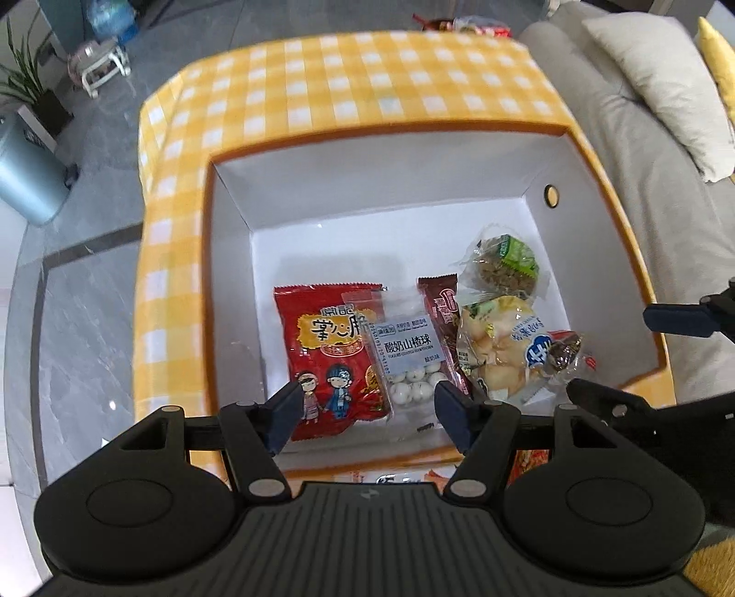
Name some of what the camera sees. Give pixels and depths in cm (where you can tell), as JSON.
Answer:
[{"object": "clear hawthorn-ball packet", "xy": [411, 363]}, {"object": "brown bar wrapper", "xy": [439, 299], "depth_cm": 28.2}, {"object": "yellow-and-blue cracker bag", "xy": [501, 349], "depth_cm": 23.2}, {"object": "yellow checked tablecloth", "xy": [359, 87], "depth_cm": 38.0}, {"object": "red snack bag", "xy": [329, 354], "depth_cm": 25.5}, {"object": "box", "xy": [593, 193], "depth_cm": 22.4}]

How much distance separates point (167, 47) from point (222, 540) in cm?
192.7

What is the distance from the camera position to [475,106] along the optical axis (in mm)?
376

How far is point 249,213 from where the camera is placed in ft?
0.931

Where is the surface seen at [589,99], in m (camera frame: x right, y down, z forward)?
(0.439, -0.413, 0.483)

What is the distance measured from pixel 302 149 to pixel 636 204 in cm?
55.8

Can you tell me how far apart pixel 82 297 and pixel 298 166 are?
0.887 m

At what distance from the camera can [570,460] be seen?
0.061 metres

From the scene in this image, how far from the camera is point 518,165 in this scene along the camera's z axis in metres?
0.276

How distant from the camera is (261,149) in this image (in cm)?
21.4

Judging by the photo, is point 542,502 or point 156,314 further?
point 156,314

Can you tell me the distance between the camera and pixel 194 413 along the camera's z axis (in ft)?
0.860

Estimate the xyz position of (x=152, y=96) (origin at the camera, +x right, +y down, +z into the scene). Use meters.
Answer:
(-0.386, -0.376, 0.434)

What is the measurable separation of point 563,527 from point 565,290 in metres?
0.299

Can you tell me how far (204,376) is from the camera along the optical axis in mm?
165

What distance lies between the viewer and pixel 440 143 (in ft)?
0.785

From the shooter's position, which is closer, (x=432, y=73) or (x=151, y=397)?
(x=151, y=397)
